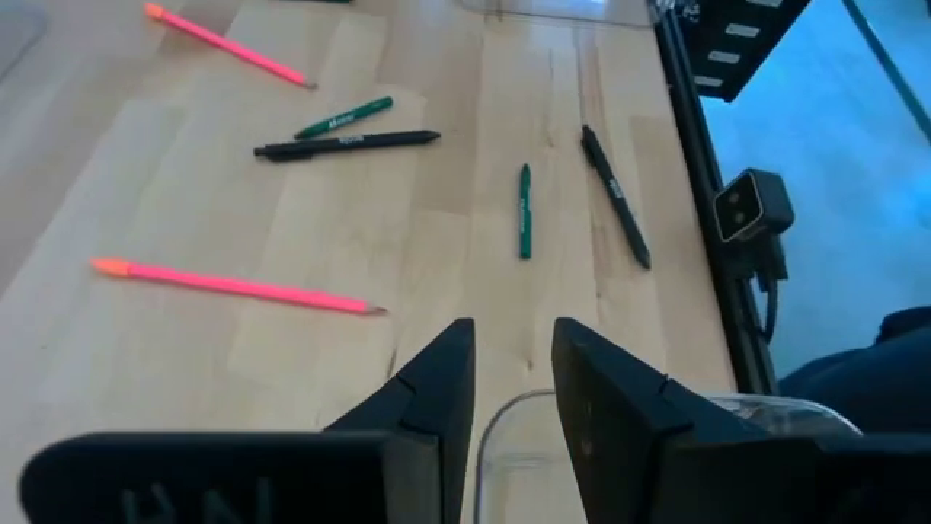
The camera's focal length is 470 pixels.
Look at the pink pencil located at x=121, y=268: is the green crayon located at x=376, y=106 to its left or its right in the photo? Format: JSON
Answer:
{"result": "right"}
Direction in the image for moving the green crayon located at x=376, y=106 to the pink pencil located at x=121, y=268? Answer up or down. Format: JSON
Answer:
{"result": "down"}
